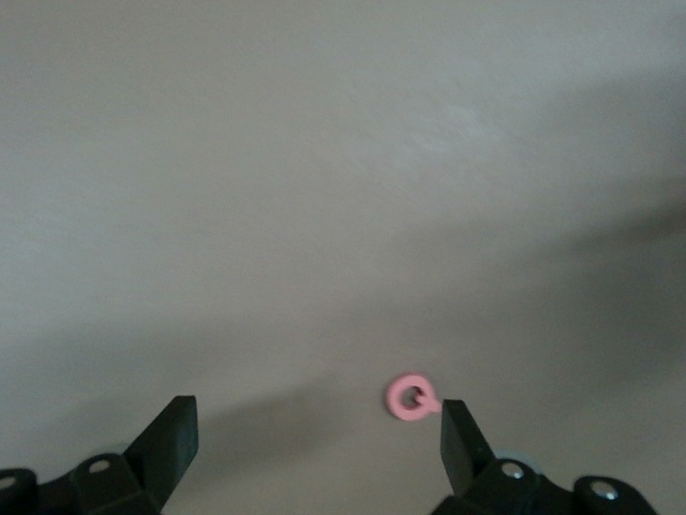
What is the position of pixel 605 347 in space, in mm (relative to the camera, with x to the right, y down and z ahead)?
(199, 65, 317)

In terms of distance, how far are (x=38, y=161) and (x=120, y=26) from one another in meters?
0.099

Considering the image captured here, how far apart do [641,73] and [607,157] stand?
68 mm

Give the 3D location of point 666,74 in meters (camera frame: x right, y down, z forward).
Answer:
(0.241, -0.141, 0.311)

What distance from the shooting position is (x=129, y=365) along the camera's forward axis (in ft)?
0.886

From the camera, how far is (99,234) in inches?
10.36

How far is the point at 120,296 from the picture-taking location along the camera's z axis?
26.7 cm

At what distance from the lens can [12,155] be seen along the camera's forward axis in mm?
254

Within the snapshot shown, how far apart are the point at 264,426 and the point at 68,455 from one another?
12.6 cm

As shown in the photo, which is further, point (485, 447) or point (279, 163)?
point (279, 163)

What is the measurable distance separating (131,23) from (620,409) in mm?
443

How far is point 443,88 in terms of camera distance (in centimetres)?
28.9

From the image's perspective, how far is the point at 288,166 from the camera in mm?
277

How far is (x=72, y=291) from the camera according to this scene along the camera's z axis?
263mm

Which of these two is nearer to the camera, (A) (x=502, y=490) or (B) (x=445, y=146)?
(A) (x=502, y=490)

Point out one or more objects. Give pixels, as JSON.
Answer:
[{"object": "small pink ring-shaped letter", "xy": [409, 397]}]

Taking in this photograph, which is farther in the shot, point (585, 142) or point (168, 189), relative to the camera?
point (585, 142)

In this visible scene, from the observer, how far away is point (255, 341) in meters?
0.280
